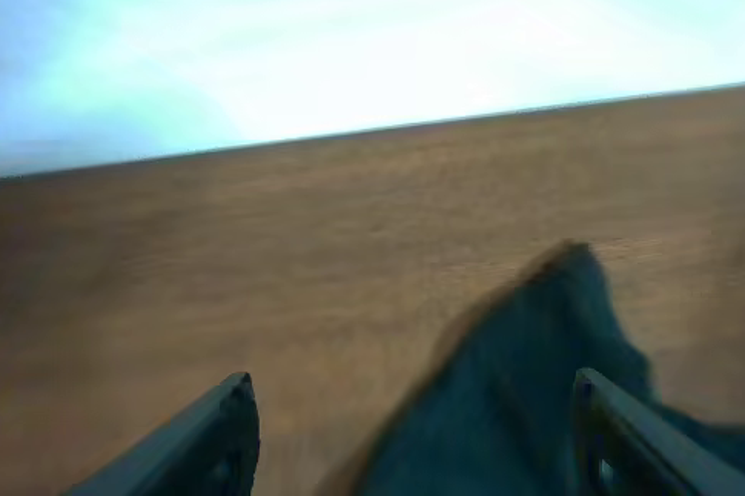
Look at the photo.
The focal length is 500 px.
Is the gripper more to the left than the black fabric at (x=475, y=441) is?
Yes
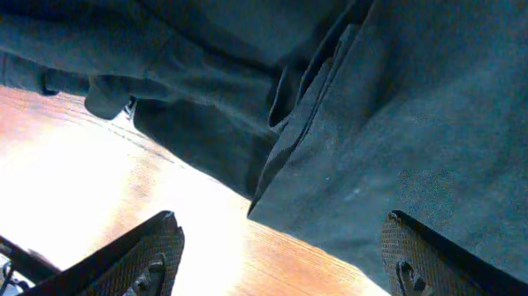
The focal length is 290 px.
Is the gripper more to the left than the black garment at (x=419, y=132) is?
Yes
